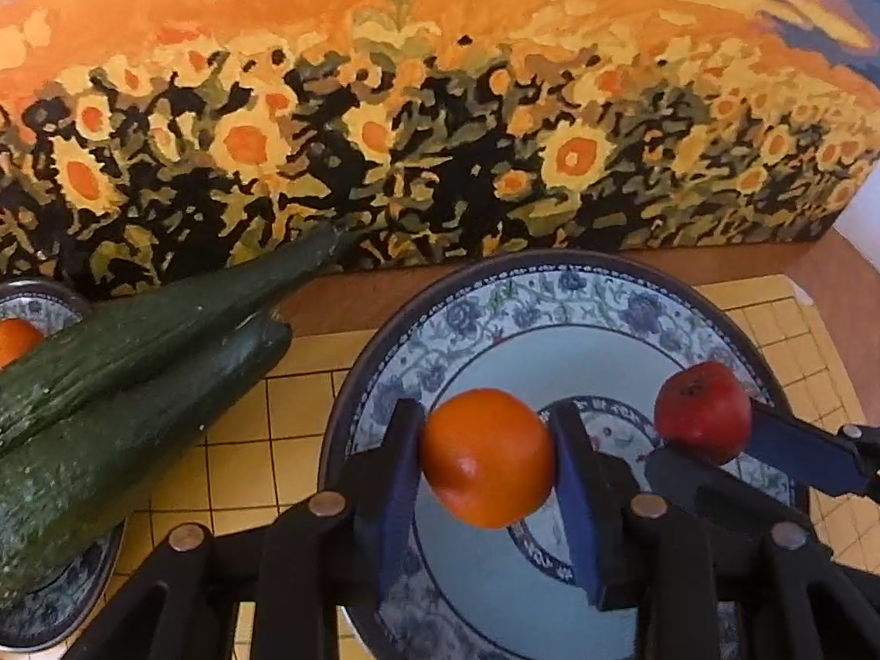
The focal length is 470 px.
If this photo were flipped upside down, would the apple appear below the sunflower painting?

No

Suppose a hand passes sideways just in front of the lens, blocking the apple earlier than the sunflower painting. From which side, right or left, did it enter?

Right

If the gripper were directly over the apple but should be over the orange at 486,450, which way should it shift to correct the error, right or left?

Left

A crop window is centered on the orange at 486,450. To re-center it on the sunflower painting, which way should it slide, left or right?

Left

